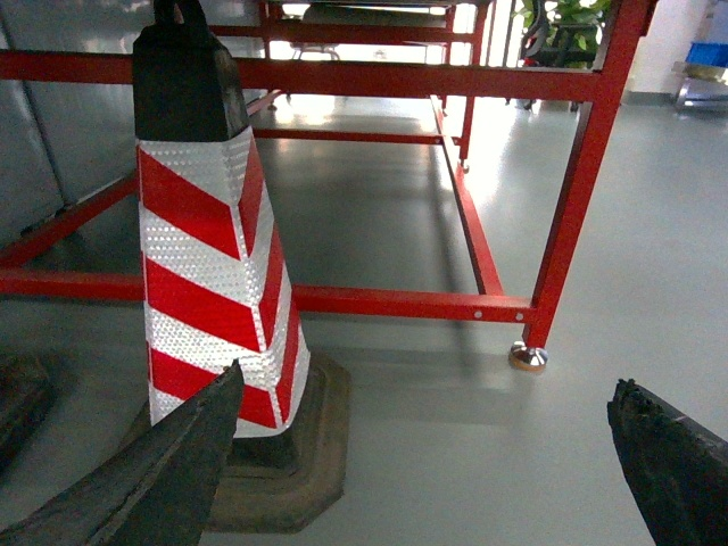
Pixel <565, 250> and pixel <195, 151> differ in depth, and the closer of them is pixel <195, 151>.
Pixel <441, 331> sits 41.7 inches from the camera.
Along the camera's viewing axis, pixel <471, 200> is 53.5 inches out.
